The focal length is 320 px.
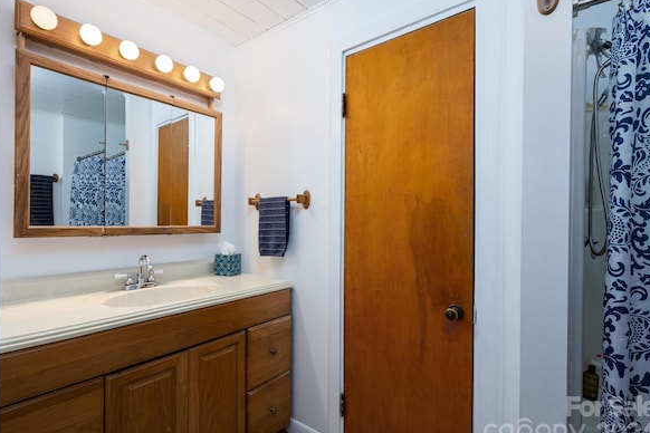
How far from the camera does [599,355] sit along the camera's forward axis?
138cm

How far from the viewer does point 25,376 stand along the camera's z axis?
0.91 m

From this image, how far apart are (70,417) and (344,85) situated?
1.75m

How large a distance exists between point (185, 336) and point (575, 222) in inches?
58.6

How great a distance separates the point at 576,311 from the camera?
1.01 meters

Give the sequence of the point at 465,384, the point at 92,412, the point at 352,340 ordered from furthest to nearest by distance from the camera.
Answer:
the point at 352,340 > the point at 465,384 > the point at 92,412

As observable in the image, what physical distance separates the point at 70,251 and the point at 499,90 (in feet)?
6.44

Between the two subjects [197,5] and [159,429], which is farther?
[197,5]

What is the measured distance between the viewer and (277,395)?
1708mm

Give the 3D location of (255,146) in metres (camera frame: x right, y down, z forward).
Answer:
(-0.45, -0.45, 2.07)

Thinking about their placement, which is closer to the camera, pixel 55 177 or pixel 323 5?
pixel 55 177

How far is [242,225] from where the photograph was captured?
7.01ft

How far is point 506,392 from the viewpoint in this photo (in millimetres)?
1146

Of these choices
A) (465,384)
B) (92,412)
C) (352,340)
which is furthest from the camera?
(352,340)

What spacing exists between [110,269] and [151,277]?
0.63ft

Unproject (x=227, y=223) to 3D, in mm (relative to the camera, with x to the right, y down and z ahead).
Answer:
(-657, 50, 2126)

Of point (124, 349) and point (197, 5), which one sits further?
point (197, 5)

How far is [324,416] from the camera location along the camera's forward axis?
66.0 inches

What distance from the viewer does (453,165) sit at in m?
1.30

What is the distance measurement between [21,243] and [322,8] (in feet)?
6.00

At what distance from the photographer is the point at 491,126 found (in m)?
1.21

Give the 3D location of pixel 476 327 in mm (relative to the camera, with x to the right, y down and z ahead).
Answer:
(589, 433, 1224)

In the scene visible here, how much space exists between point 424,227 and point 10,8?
196 cm
